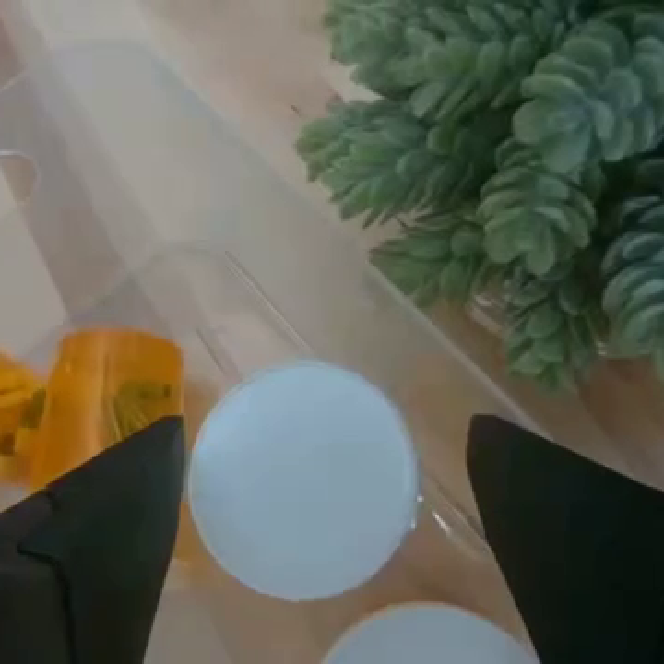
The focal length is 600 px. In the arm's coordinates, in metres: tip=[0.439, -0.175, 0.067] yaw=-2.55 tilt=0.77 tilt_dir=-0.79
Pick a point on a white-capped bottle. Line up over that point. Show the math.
White-capped bottle: pixel (303, 480)
Where the gripper would land: (333, 442)
Offset right in the image ~ -0.006 m
Offset up in the image ~ -0.007 m
Image right, in the arm's axes = (cos(yaw), sin(yaw)) = (cos(-2.55), sin(-2.55)) = (-0.830, -0.558)
Image up, in the arm's axes = (-sin(yaw), cos(yaw)) = (0.558, -0.830)
Move = offset right * image right + offset up * image up = -0.006 * (-0.830, -0.558) + (-0.007) * (0.558, -0.830) = (0.001, 0.009) m
Goal = tip + move = (0.439, -0.175) + (0.001, 0.009) = (0.440, -0.166) m
Distance to move = sqrt(0.001**2 + 0.009**2) = 0.009 m
Lined up already (within 0.02 m)? 0.009 < 0.02, so yes
